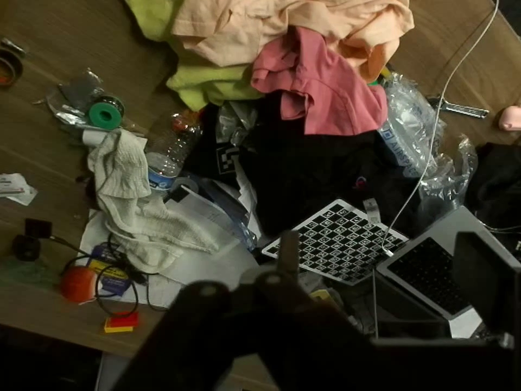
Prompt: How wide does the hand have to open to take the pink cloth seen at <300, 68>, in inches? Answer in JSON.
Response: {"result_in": 4.5}

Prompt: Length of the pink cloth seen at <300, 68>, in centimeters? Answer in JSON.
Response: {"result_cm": 20.1}

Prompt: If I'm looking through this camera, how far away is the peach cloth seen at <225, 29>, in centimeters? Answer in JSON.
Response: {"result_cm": 55.9}

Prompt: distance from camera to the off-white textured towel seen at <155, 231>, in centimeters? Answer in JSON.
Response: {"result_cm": 81.2}

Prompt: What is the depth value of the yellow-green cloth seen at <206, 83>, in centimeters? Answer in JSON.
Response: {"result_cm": 65.3}

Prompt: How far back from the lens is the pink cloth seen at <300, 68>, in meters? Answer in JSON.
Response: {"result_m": 0.584}

